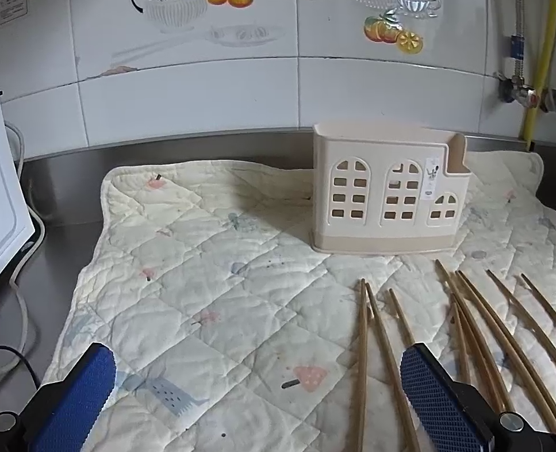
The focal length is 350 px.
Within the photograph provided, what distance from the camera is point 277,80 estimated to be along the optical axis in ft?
1.606

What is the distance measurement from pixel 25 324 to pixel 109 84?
0.354 m

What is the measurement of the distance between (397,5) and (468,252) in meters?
0.377

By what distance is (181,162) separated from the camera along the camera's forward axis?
505mm

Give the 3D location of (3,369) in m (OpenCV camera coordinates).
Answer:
(-0.275, 0.141, 0.254)

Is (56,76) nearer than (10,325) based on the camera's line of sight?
No

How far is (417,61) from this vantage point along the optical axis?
19.32 inches

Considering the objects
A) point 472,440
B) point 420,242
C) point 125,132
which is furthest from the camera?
point 125,132

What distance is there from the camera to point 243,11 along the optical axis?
0.433 meters

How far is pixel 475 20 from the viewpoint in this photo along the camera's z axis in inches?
17.95

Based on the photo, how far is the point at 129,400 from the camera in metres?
0.239

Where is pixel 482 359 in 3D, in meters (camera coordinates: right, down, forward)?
(0.186, 0.116, 0.264)

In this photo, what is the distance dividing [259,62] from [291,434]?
18.12 inches

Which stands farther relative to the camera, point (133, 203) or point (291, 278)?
point (133, 203)

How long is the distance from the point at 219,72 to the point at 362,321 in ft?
1.257

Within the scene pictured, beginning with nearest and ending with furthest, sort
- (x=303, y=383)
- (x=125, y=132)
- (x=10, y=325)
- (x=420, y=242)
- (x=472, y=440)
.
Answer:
(x=472, y=440) → (x=303, y=383) → (x=10, y=325) → (x=420, y=242) → (x=125, y=132)

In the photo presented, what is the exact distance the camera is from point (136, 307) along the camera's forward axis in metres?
0.338

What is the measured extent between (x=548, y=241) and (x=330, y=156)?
39.3 centimetres

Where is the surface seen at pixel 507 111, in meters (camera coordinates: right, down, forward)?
(0.433, -0.219, 0.540)

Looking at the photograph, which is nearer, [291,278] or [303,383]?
[303,383]

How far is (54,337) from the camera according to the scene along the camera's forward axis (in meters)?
0.309

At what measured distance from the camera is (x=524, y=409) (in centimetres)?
21.5

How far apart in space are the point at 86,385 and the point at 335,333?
0.258 m
